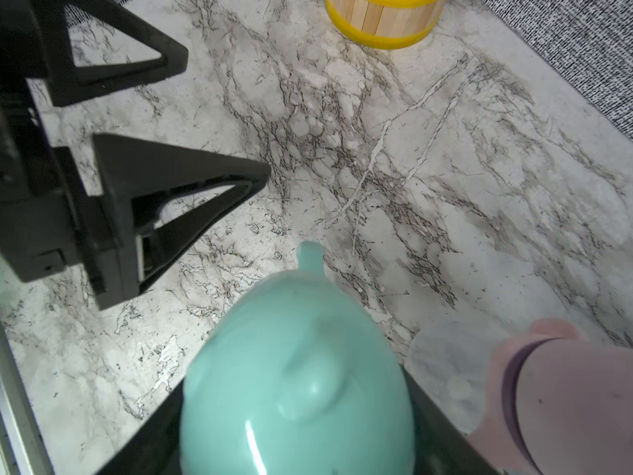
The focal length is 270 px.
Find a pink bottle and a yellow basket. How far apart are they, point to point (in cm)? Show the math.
Pink bottle: at (587, 406), depth ≈ 11.0 cm
Yellow basket: at (385, 22), depth ≈ 34.1 cm
Difference in the image plane ≈ 31.4 cm
Depth difference = 34.1 - 11.0 = 23.1 cm
Total distance = √(difference in the image plane² + depth difference²) = √(31.4² + 23.1²) = 39.0 cm
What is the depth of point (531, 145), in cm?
33.8
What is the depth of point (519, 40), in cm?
38.6
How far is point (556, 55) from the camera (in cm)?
35.7
